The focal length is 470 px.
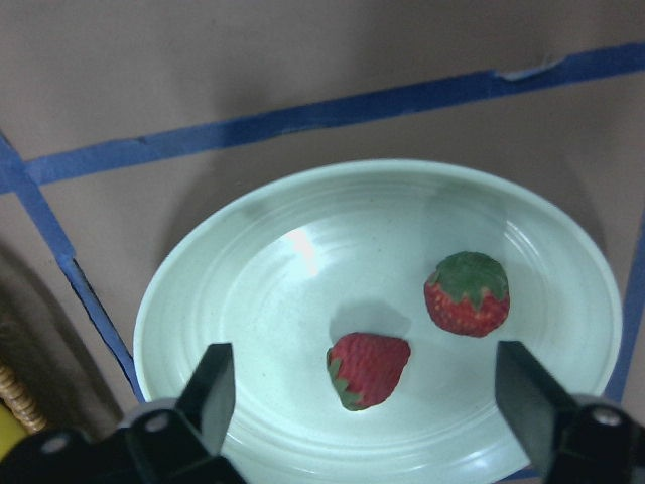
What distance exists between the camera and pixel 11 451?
0.301 feet

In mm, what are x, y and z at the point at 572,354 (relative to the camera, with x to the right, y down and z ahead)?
(106, 50, 205)

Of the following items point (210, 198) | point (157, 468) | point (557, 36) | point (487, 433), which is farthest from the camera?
point (487, 433)

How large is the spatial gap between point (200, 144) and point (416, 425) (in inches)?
6.91

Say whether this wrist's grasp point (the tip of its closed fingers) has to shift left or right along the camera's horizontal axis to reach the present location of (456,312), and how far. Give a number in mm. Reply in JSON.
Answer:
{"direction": "right", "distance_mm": 34}

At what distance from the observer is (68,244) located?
0.621 ft

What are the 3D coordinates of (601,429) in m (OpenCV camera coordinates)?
(0.056, 0.039, 0.096)

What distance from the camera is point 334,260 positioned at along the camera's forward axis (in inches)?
7.41

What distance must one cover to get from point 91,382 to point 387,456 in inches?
6.16

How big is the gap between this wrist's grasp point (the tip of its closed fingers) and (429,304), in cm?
3.7

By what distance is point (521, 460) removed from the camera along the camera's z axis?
9.11 inches

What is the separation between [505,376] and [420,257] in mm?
59

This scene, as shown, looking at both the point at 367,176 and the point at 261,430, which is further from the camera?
the point at 261,430

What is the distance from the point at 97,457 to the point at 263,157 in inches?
4.19

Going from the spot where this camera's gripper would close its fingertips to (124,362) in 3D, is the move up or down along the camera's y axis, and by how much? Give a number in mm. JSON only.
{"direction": "down", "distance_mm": 20}

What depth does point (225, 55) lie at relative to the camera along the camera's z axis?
151 mm

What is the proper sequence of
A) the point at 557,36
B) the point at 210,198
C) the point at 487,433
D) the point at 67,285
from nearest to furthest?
1. the point at 557,36
2. the point at 210,198
3. the point at 67,285
4. the point at 487,433

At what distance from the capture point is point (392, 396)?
233 millimetres

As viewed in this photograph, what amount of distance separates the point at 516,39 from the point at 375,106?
0.049 meters

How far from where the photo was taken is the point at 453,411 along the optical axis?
0.237 meters

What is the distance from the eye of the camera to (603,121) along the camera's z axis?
0.538 feet

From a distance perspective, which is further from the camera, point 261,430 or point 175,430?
point 261,430

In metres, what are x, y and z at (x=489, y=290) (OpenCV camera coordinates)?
(0.056, 0.018, 0.166)

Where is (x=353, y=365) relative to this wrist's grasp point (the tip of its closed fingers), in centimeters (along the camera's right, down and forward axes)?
(-0.2, 1.5, 4.2)

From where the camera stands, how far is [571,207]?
0.599 feet

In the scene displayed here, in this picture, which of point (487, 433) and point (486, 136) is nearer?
point (486, 136)

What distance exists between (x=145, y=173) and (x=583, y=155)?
160 millimetres
